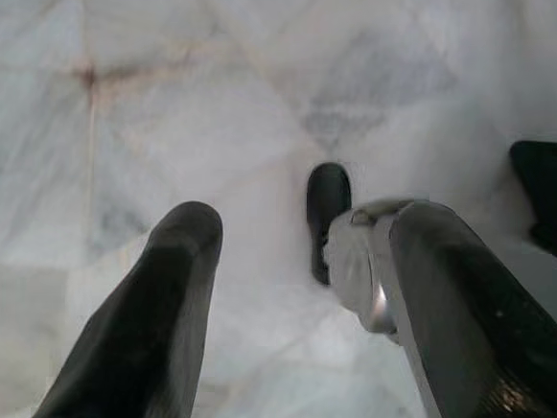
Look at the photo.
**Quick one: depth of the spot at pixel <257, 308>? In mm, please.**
About 630 millimeters.

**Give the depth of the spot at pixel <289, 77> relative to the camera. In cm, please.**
About 62.0 centimeters.

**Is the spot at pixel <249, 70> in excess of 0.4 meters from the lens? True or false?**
True.

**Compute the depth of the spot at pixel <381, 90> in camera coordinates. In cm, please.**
About 62.5 centimeters.

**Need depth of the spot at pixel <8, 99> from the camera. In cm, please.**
About 61.9 centimeters.

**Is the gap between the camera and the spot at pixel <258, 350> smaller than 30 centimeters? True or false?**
False.

